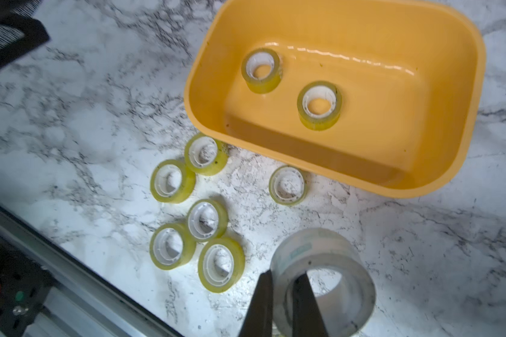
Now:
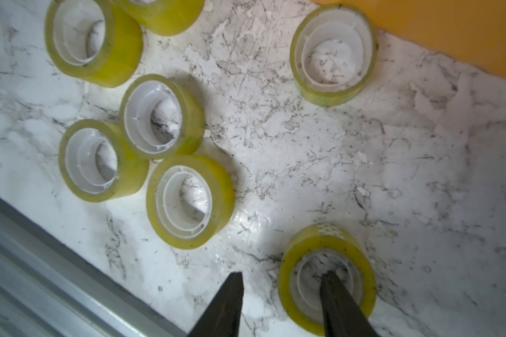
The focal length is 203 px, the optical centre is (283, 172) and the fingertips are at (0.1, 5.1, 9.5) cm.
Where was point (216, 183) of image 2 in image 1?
[236, 252]
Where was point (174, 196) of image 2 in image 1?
[211, 262]
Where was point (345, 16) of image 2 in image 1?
[291, 169]
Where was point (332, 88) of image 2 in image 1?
[290, 200]
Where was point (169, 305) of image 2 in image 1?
out of view
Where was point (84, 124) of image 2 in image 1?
[166, 226]
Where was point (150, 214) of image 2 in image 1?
[199, 273]
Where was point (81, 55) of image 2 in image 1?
[165, 189]
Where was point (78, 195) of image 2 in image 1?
[158, 266]
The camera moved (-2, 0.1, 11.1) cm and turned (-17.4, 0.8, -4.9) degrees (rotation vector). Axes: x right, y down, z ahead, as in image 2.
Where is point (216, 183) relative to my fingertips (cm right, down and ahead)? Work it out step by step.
In image 1: (236, 252)
Lens distortion: small
Corrected for the turn = (236, 252) rotated by (17.4, -0.8, 4.9) degrees = (232, 183)
Disparity in x = 232 - 216 = 16 px
Pixels from centre = 232 - 283 = -51 px
Depth = (focal length × move right - pixels from centre × move ahead) / disparity = (203 × (-2) - (-51) × 11.1) / 16 = (-406 - (-566.1)) / 16 = 160.1 / 16 = 10.0 cm
Right of the camera = (x - centre x) × depth / focal length = (216 - 283) × 10.0 / 203 = -3.3 cm
Down from the camera = (y - centre y) × depth / focal length = (183 - 172) × 10.0 / 203 = 0.5 cm
From the fingertips = (right, down, depth) - fingertips = (-3.3, 0.5, 10.0) - (0.1, 5.1, 9.5) = (-3.4, -4.6, 0.5) cm
Between the fingers? no
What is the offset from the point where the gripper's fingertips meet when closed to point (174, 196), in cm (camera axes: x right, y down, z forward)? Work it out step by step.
In image 1: (211, 262)
Lens distortion: small
Corrected for the turn = (211, 262) rotated by (17.4, -0.8, 4.9) degrees = (209, 190)
Disparity in x = 209 - 174 = 35 px
Pixels from centre = 209 - 283 = -74 px
Depth = (focal length × move right - pixels from centre × move ahead) / disparity = (203 × (-2) - (-74) × 11.1) / 35 = (-406 - (-821.4)) / 35 = 415.4 / 35 = 11.9 cm
Right of the camera = (x - centre x) × depth / focal length = (174 - 283) × 11.9 / 203 = -6.4 cm
Down from the camera = (y - centre y) × depth / focal length = (196 - 172) × 11.9 / 203 = 1.4 cm
From the fingertips = (right, down, depth) - fingertips = (-6.4, 1.4, 11.9) - (0.1, 5.1, 9.5) = (-6.5, -3.7, 2.4) cm
Between the fingers? no
